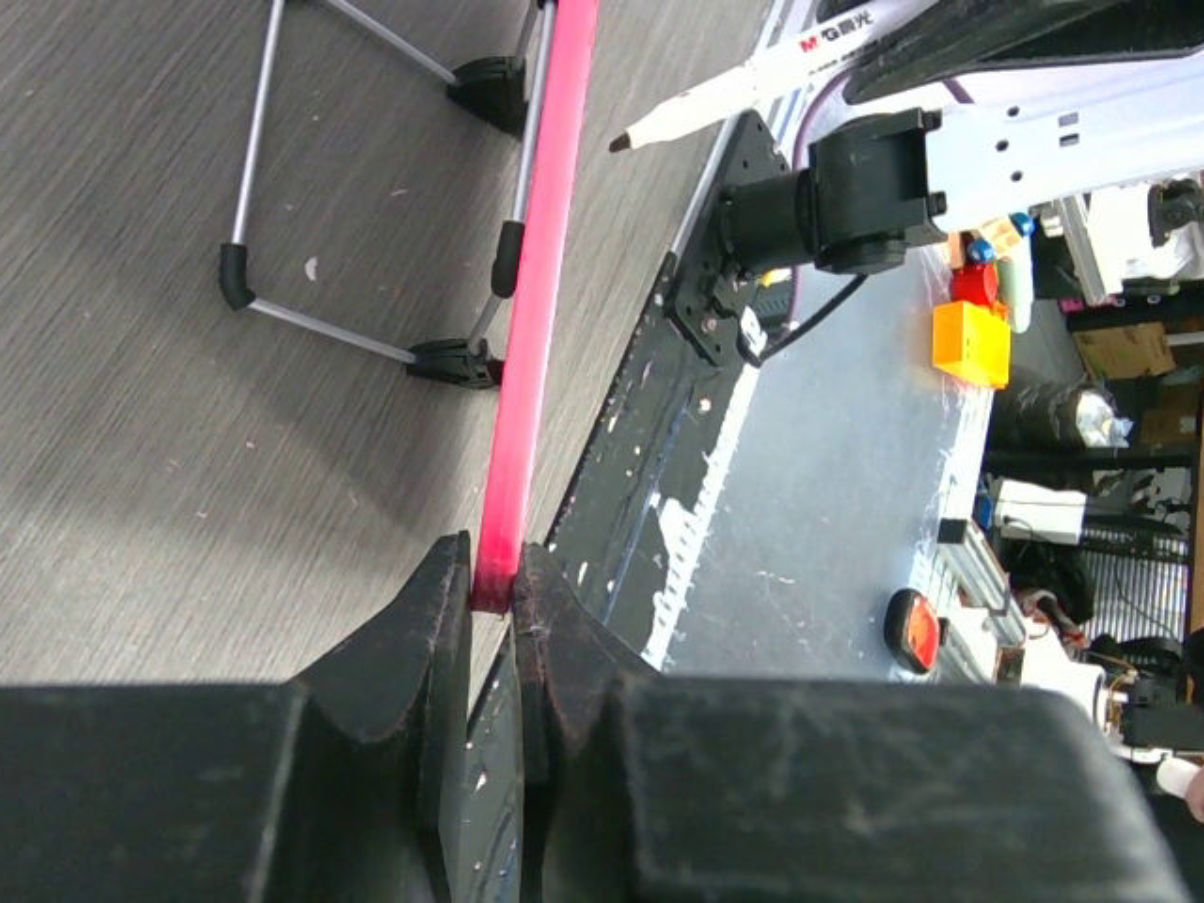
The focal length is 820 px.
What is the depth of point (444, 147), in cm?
41.0
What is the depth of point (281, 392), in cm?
34.5
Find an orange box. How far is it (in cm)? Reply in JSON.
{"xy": [967, 330], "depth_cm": 83.4}
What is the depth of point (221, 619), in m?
0.324
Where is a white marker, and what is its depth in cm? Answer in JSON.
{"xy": [836, 42], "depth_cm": 16.5}
